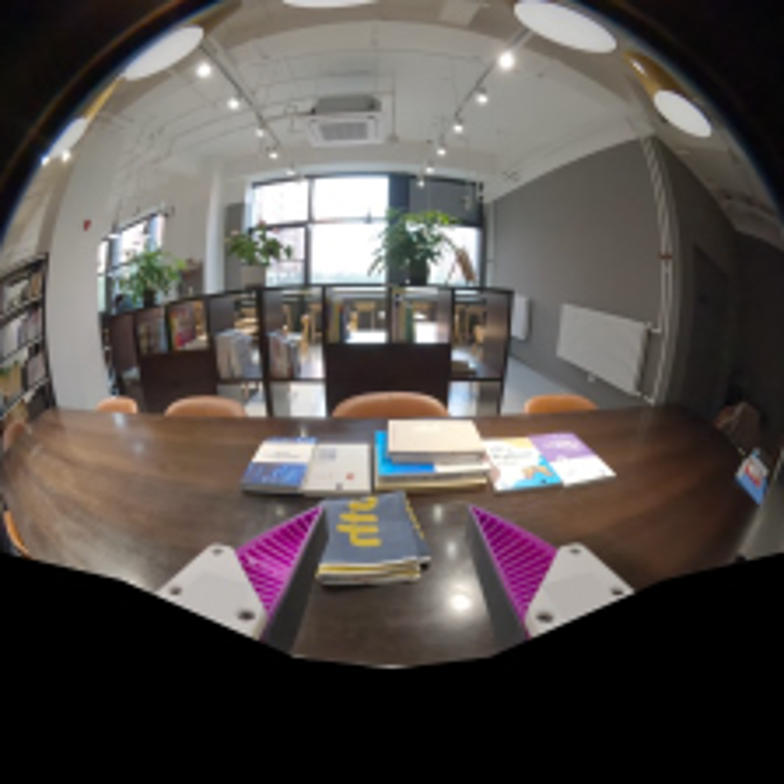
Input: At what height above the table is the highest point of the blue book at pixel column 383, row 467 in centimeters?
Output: 5.4
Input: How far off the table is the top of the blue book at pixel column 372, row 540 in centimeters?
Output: 4.5
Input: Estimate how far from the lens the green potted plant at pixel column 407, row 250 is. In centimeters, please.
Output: 165.7
